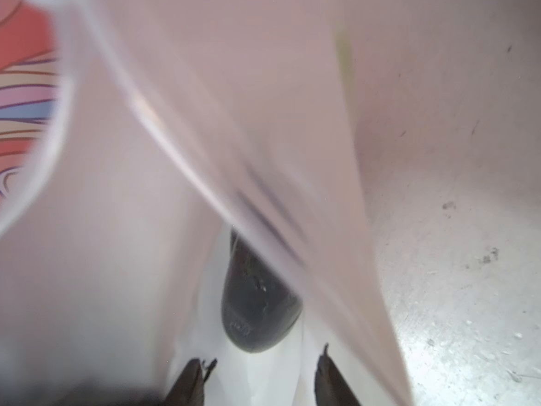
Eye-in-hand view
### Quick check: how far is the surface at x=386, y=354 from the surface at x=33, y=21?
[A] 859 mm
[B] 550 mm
B

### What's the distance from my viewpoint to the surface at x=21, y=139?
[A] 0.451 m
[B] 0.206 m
A

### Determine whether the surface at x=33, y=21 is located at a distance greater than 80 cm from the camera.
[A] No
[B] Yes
A

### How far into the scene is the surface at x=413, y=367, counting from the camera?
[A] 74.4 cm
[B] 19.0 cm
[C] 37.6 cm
B

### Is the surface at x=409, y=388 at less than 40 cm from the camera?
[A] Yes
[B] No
A

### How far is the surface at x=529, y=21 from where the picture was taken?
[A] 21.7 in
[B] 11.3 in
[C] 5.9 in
C

